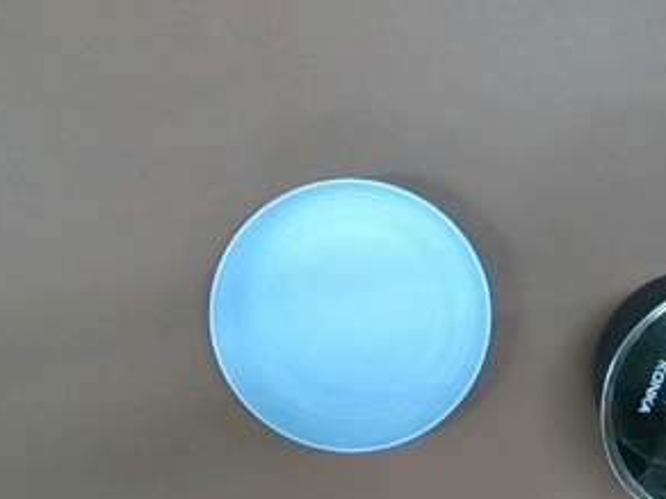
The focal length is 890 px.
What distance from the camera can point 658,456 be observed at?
0.545 m

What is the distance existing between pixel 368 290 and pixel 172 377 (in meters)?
0.161

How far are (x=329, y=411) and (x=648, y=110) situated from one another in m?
0.315

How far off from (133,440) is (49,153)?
0.723 feet

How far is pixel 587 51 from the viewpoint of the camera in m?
0.598

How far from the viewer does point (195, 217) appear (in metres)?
0.658

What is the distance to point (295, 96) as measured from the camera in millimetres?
635

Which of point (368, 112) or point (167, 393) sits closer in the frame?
point (368, 112)

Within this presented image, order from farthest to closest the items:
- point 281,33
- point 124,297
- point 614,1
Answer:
1. point 124,297
2. point 281,33
3. point 614,1

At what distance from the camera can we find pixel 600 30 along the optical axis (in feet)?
1.951

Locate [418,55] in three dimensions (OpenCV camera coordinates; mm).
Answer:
(61, -137, 618)

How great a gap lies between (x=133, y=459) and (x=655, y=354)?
39.1cm

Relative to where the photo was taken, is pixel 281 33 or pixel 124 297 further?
pixel 124 297

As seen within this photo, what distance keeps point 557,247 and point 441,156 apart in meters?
0.106

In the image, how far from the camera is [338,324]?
647 millimetres

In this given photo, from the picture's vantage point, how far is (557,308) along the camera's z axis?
62.7 centimetres

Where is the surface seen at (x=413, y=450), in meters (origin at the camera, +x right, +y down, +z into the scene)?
(0.061, 0.148, 0.657)

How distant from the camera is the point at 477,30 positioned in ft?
1.996

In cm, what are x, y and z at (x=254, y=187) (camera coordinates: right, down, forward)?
(-5.5, -4.5, 64.9)

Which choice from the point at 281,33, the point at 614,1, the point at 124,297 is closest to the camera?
the point at 614,1

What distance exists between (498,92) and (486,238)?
10.4 centimetres

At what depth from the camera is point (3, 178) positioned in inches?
26.54

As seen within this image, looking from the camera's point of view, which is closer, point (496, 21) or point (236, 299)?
point (496, 21)
